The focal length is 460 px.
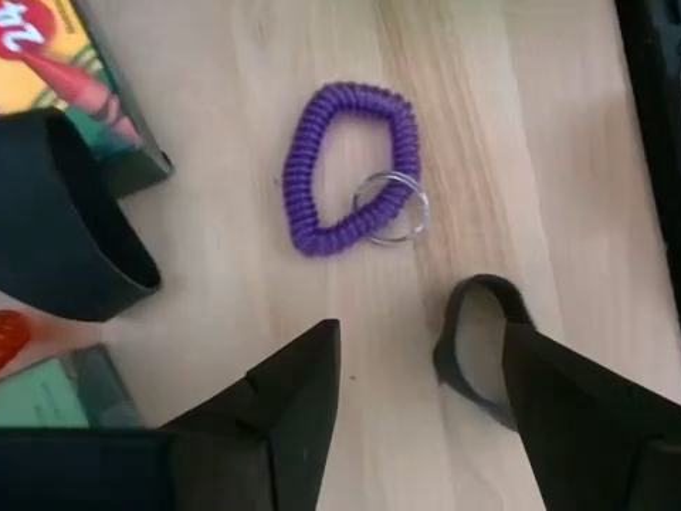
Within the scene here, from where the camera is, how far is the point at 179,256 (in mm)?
128

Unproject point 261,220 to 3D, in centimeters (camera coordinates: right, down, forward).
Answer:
(-2.2, -1.0, 13.1)

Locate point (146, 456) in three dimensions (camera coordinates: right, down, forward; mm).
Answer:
(-15, 16, 37)

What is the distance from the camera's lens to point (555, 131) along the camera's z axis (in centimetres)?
14.4

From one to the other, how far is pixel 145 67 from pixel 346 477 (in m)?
0.128

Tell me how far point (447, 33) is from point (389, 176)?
54mm

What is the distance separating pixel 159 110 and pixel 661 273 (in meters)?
0.163

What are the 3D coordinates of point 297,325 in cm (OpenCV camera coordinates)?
(-1.2, 1.9, 12.8)

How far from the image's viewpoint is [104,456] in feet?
0.123

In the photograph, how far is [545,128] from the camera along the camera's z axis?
5.68 inches

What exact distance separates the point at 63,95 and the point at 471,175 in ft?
0.355

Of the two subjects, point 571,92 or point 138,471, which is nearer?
point 138,471

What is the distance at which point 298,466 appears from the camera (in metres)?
0.073

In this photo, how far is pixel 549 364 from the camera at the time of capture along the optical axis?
3.14 inches

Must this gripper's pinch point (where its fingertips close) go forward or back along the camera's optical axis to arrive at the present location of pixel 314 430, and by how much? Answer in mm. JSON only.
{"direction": "back", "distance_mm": 27}

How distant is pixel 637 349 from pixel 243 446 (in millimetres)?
138

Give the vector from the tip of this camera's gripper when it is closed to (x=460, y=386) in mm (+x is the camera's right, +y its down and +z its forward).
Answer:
(15, 17, 19)

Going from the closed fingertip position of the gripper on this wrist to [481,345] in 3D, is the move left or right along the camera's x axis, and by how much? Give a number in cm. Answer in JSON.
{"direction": "right", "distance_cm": 2.3}

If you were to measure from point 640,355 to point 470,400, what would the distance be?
6.1 cm

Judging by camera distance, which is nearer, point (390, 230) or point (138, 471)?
point (138, 471)

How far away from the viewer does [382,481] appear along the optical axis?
0.124m

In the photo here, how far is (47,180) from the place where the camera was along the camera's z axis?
9.2 cm

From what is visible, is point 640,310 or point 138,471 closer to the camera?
point 138,471

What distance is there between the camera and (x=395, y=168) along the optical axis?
0.437 ft

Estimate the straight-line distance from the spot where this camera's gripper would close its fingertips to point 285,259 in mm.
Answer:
45
